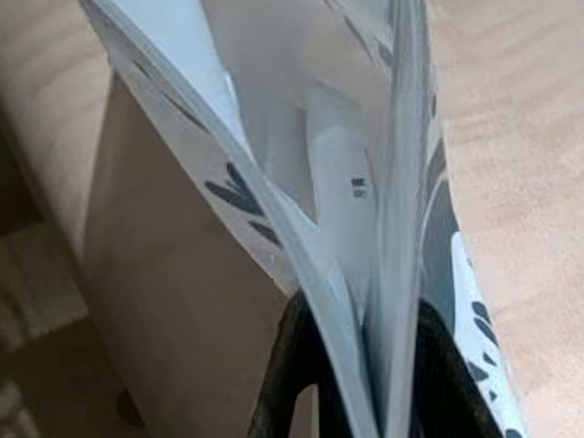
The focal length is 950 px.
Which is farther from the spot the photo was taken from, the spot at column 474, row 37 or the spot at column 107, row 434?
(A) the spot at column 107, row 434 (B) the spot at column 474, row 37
A
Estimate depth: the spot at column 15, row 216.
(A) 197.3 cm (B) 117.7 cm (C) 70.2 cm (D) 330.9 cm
B
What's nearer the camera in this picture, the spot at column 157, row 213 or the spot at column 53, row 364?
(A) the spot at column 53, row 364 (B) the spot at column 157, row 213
B
